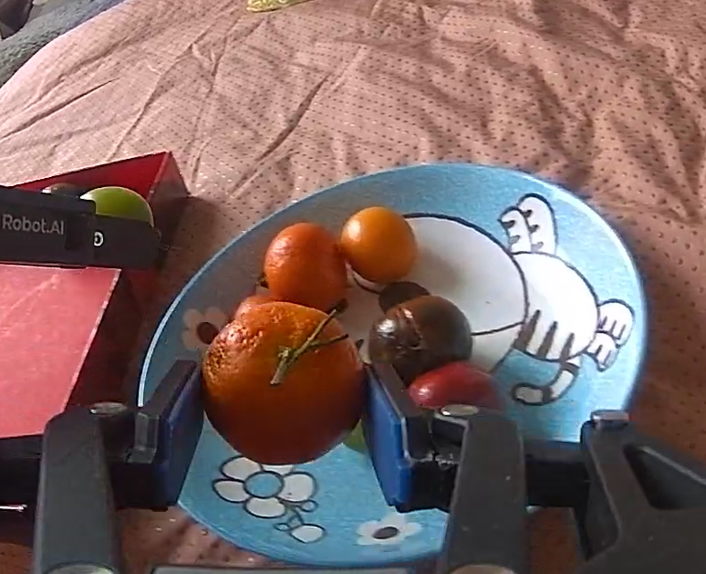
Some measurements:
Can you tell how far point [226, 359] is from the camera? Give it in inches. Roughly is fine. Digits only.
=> 5
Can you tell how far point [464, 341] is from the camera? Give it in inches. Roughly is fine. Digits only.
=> 10
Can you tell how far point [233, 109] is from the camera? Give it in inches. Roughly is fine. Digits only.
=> 18
